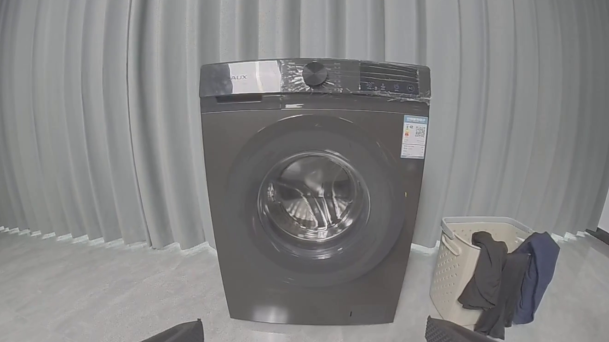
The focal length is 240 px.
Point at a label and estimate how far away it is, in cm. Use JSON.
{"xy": [415, 128], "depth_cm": 56.1}
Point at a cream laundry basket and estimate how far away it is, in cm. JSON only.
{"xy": [458, 255], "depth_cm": 71.0}
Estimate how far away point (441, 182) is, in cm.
114.2
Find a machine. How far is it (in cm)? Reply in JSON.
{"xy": [317, 148], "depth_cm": 56.5}
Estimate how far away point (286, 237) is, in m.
0.682
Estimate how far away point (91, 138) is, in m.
1.041
